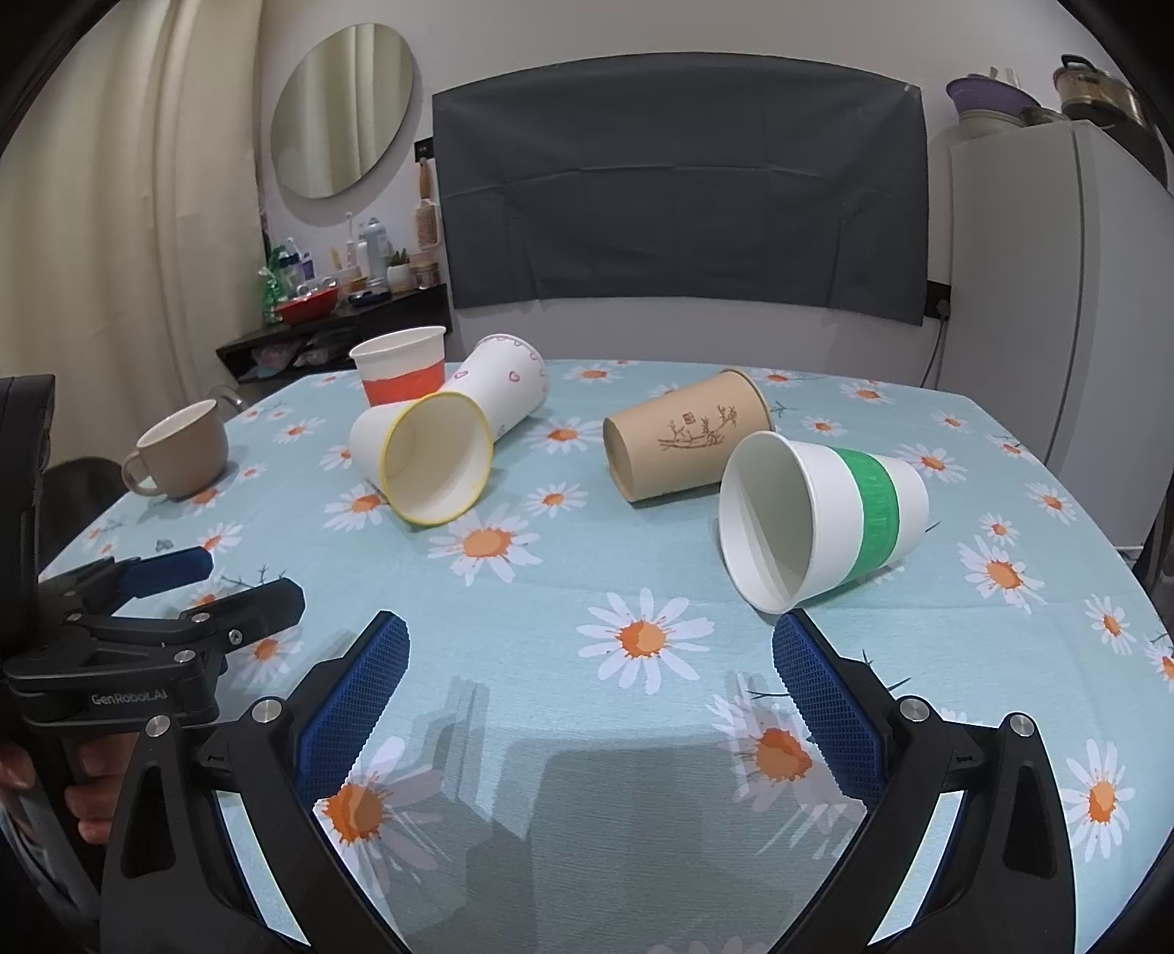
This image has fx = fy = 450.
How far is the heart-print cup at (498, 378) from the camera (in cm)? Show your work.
Real span ≈ 6.8 cm
Edges: (471, 352), (534, 411)
Span in pixels = √((534 - 471)² + (411 - 352)²) = 86 px
Depth = focal length × real span / span in pixels = 450 × 6.8 / 86 = 35.6 cm
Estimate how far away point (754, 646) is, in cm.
17.0
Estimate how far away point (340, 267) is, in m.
1.050
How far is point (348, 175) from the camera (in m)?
0.917
